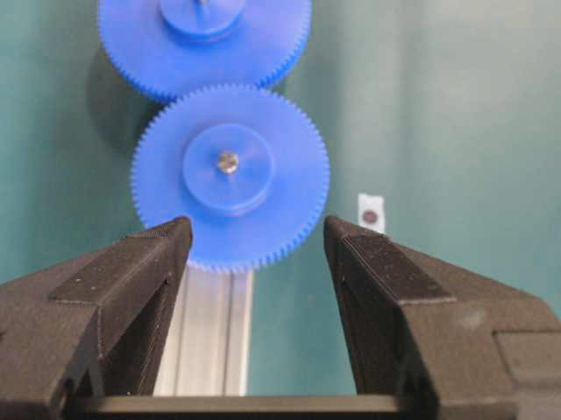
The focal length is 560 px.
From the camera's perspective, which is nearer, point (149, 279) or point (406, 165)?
point (149, 279)

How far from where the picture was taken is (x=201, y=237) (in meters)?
0.326

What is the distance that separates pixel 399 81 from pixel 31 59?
11.56 inches

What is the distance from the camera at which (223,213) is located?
0.325 metres

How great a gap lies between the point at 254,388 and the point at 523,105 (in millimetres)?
288

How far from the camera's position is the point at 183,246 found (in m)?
0.161

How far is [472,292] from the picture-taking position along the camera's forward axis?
3.81 inches

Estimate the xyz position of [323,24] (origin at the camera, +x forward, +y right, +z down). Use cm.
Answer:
(45.5, 4.3, -14.8)

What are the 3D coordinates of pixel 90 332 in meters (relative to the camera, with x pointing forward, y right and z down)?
(0.094, -0.030, 0.021)

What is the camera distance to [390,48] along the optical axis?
444 mm

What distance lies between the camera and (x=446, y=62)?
439 millimetres

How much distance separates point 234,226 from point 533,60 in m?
0.285

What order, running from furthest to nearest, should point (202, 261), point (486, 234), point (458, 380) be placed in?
1. point (486, 234)
2. point (202, 261)
3. point (458, 380)

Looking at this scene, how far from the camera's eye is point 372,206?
393 millimetres

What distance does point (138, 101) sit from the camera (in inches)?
16.96

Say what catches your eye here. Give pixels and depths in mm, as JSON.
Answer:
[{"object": "shaft", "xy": [229, 161], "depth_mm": 326}]

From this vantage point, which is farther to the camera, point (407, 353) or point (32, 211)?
point (32, 211)

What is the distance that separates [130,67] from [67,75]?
0.297 feet
